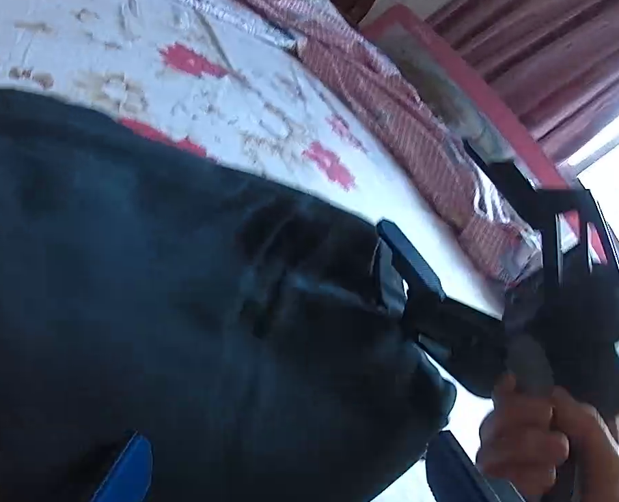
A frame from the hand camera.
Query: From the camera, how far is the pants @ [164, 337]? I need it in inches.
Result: 6.2 in
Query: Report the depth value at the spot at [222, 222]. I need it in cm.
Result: 22.2 cm
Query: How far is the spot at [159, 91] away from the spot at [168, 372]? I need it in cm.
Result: 33.5 cm
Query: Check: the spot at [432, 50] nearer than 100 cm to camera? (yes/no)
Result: no
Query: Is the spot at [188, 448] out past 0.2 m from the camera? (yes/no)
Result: no
